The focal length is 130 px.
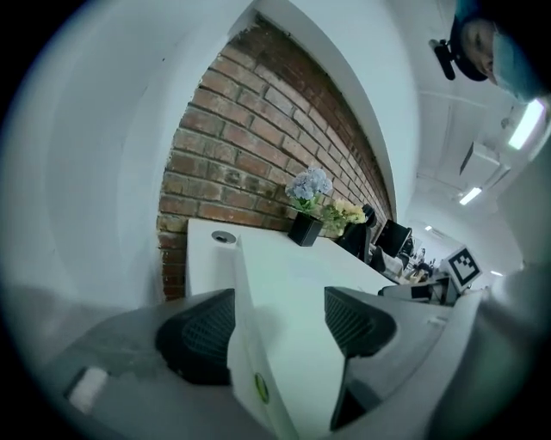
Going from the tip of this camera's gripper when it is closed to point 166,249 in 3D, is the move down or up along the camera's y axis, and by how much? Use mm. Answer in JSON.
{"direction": "down", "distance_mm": 31}

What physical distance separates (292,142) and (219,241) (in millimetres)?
402

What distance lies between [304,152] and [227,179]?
0.306 meters

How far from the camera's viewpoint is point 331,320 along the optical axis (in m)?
0.077

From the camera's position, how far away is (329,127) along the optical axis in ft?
1.535

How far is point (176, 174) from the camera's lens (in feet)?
0.887

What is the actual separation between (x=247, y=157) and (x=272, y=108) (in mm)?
178

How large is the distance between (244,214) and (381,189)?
1433mm

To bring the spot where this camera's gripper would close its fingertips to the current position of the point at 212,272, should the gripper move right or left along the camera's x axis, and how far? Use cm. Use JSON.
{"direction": "left", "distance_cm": 12.5}

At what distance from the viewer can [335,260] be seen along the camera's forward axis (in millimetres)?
506

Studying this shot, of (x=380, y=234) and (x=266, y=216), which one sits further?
(x=380, y=234)

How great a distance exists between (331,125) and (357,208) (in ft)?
1.258

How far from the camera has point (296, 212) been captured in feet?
1.889

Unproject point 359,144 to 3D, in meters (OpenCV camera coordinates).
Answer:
(0.477, -0.464, 0.628)

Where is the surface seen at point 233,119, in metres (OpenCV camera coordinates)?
(-0.123, -0.283, 0.287)

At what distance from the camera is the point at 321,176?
0.371 metres

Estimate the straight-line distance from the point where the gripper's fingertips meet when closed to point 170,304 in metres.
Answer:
0.089

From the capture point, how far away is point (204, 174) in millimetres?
312

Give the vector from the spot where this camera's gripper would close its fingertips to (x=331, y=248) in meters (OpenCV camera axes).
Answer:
(0.269, 0.084, 0.535)

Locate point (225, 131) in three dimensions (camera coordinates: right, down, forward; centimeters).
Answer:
(-14.5, -24.8, 29.1)

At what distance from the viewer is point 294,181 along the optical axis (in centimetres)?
41.9

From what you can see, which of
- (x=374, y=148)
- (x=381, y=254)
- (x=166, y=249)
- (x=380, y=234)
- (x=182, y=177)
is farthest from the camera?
(x=380, y=234)

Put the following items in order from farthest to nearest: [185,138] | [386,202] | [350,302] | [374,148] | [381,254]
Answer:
[386,202] > [381,254] > [374,148] > [185,138] > [350,302]

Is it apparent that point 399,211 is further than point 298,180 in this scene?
Yes

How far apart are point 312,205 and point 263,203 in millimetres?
175

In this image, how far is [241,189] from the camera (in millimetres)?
393

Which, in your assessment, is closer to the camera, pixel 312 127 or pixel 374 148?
pixel 312 127
